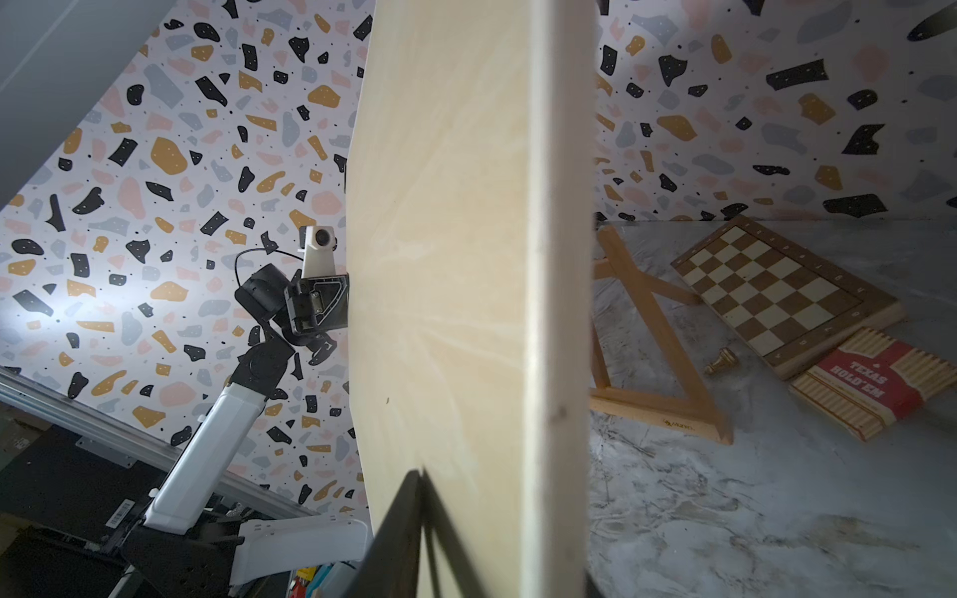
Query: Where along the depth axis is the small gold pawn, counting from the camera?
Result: 17.0 in
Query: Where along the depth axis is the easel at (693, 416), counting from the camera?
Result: 15.0 in
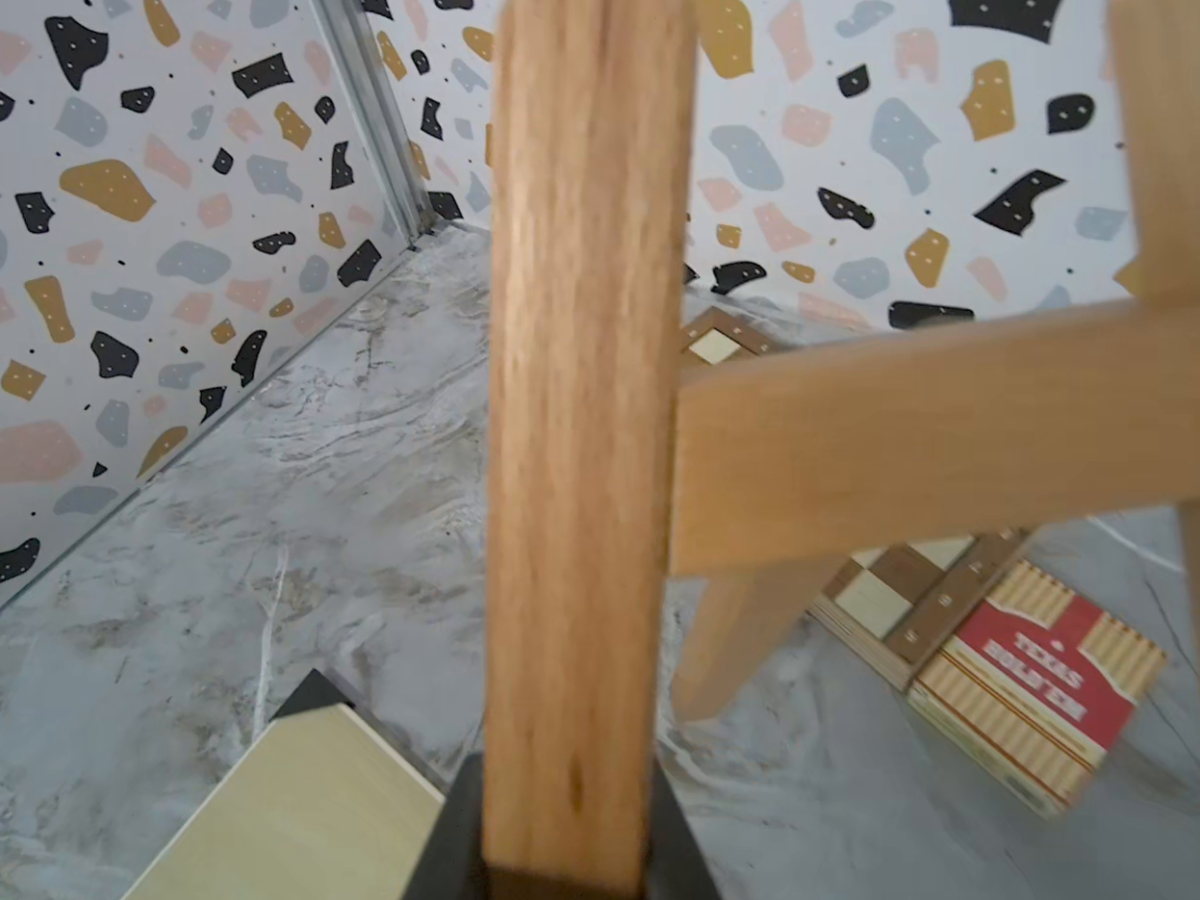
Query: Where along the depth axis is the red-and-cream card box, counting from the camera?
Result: 11.5 in
